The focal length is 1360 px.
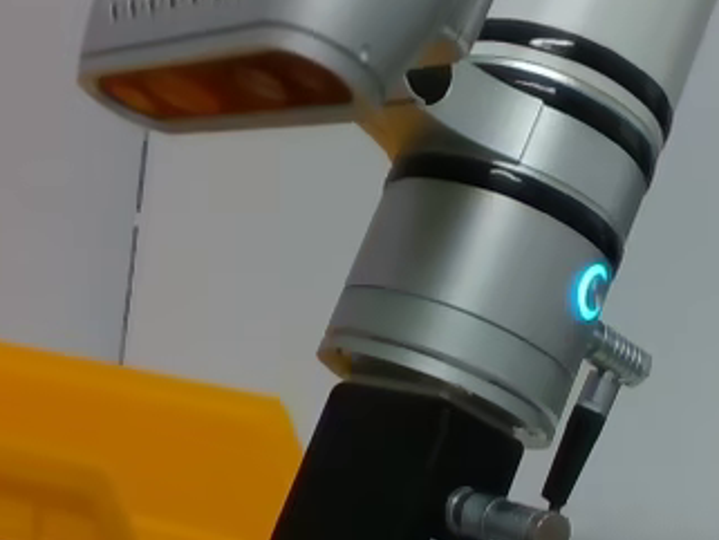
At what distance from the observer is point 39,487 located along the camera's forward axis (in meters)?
0.426

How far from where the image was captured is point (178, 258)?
2.847 feet

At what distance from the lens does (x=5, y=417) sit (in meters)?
0.573

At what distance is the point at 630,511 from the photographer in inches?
31.70

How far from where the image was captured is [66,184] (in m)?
0.793

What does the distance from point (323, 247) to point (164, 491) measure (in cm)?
31.3

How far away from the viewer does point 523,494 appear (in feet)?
2.684

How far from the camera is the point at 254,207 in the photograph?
2.797 feet

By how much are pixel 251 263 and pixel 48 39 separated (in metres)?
0.186

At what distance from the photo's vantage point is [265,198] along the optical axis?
851mm

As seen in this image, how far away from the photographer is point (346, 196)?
2.747 feet

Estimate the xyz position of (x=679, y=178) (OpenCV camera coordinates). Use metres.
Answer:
(0.185, -0.053, 0.788)

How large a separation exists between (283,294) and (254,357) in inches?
1.75

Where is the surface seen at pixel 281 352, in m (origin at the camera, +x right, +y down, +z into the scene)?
(-0.049, 0.052, 0.854)

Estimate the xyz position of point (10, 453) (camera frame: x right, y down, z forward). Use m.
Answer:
(-0.108, 0.057, 0.427)
